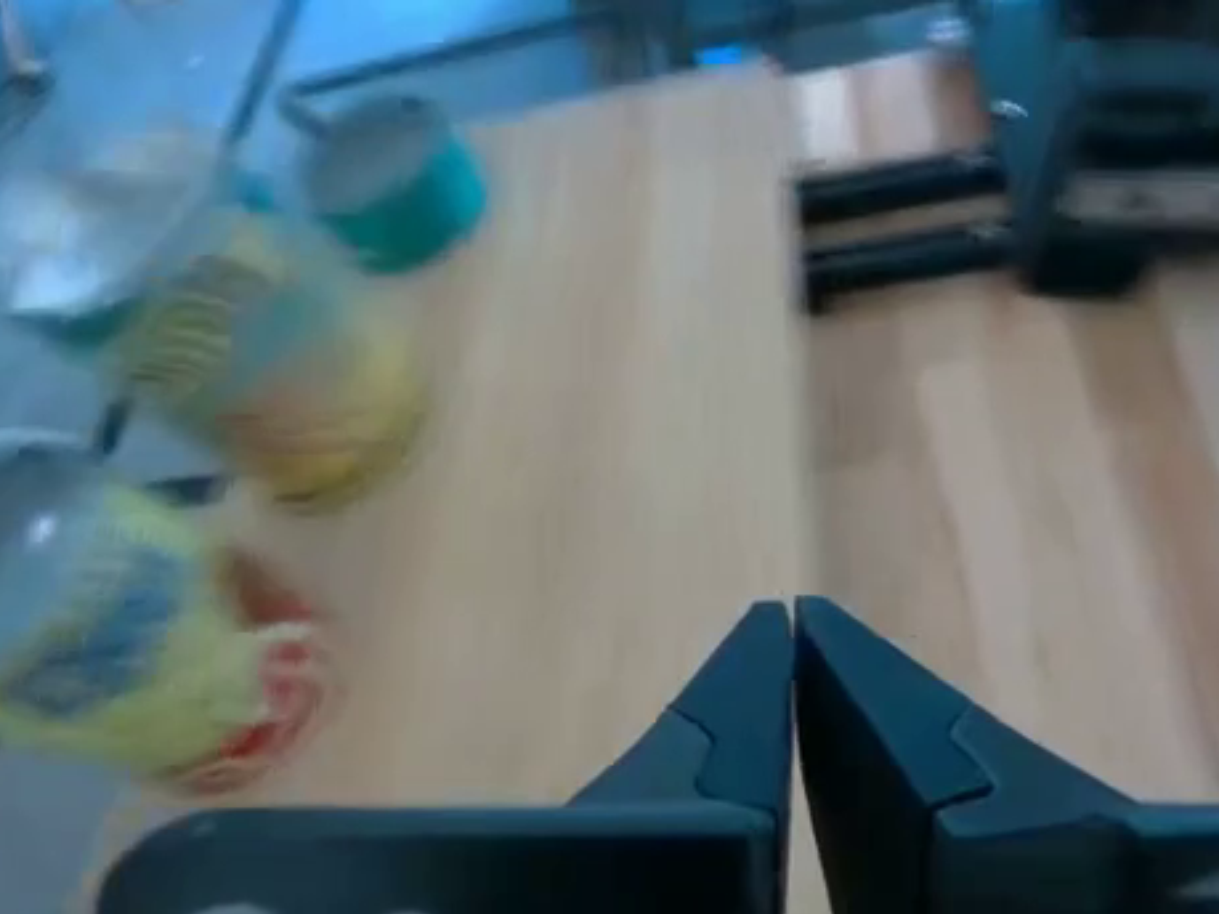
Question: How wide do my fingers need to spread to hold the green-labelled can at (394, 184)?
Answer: Best guess: 6 cm.

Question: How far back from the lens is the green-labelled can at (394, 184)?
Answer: 29 cm or so.

